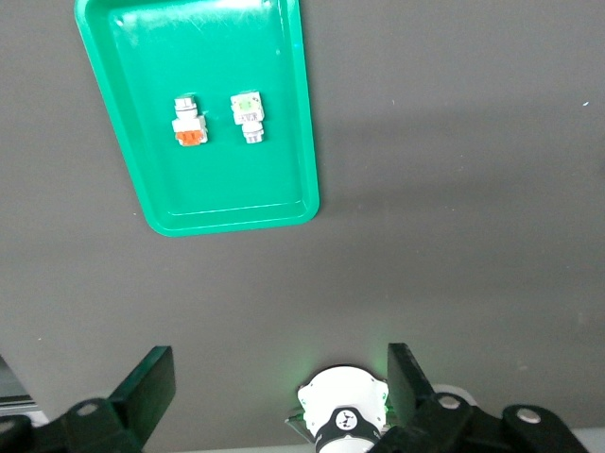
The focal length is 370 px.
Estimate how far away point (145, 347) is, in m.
0.71
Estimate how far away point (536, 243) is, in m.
0.60
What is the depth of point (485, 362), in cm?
73.1
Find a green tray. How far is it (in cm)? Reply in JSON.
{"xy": [154, 51], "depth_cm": 46.9}
